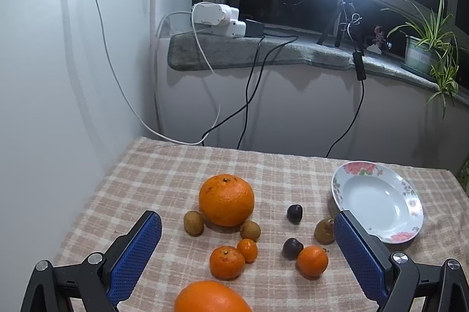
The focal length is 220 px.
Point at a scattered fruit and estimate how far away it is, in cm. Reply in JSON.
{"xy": [225, 204], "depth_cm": 25.4}
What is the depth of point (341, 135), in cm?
56.2
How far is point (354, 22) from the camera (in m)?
0.443
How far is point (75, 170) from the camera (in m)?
0.245
